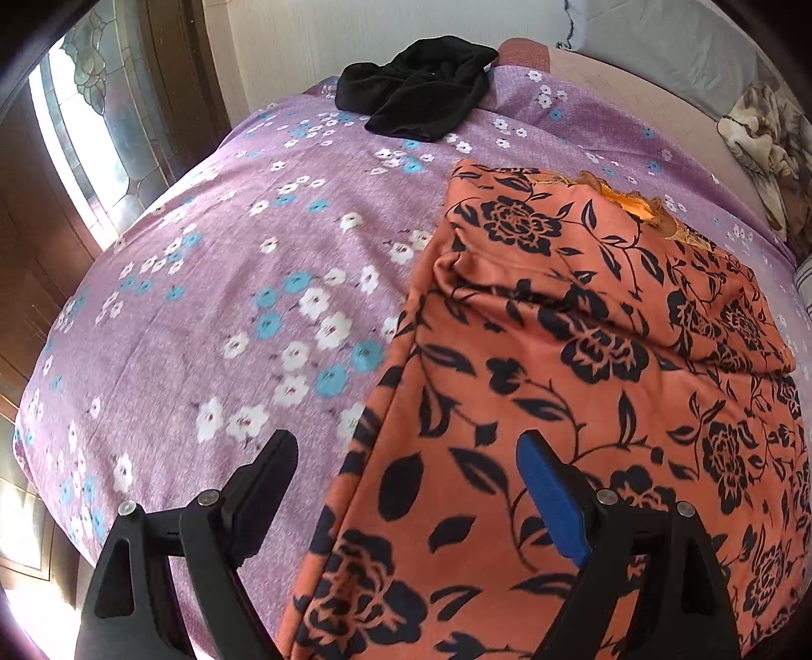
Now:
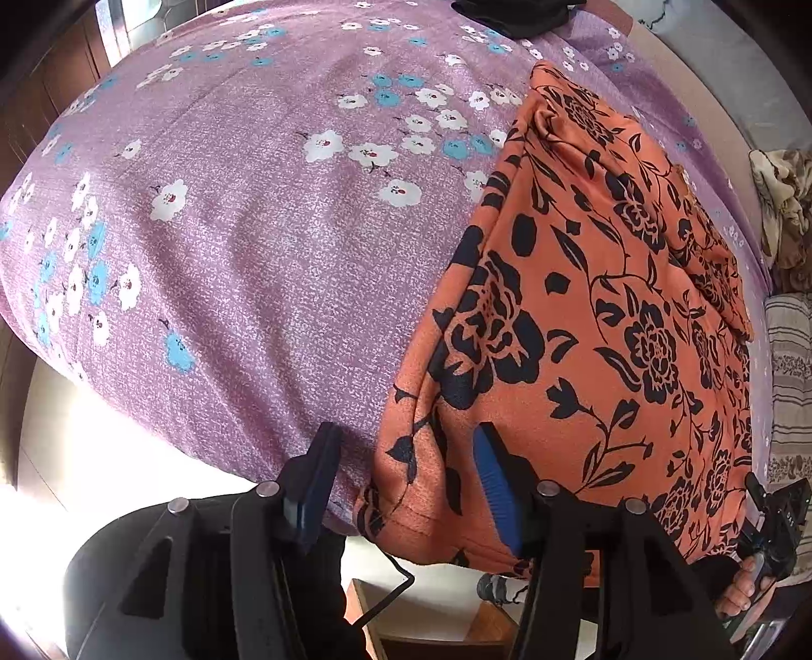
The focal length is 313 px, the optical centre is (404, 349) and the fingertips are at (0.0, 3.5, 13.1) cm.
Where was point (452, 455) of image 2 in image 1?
out of view
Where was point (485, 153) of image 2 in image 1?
[367, 369]
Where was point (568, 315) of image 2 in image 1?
[467, 565]
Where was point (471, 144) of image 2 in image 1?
[352, 362]
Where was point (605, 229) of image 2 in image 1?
[540, 408]
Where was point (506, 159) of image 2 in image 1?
[381, 380]
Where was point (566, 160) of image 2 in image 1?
[487, 312]
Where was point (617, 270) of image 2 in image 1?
[562, 458]
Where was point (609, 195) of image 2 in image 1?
[552, 338]
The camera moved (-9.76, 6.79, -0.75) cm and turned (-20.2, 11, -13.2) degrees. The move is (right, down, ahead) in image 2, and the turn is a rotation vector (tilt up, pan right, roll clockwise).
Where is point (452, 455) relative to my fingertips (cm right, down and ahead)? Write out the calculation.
Same point in image 1: out of view, so can't triangulate
Depth by eye ≈ 12.0 cm
Right of the camera ≈ 1.9 cm
Down from the camera ≈ 4.3 cm
Offset = (right, down, depth) − fingertips = (1.9, 4.3, 12.0) − (0.0, 3.5, 13.1) = (1.9, 0.8, -1.1) cm
Between the fingers? yes
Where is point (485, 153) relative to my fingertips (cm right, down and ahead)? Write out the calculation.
Same point in image 1: (367, 369)
Lens distortion: too large to triangulate
Depth by eye ≈ 16.4 cm
Right of the camera ≈ 5.1 cm
Down from the camera ≈ -12.4 cm
Offset = (right, down, depth) − fingertips = (5.1, -12.4, 16.4) − (0.0, 3.5, 13.1) = (5.1, -15.9, 3.3) cm
Between the fingers? no
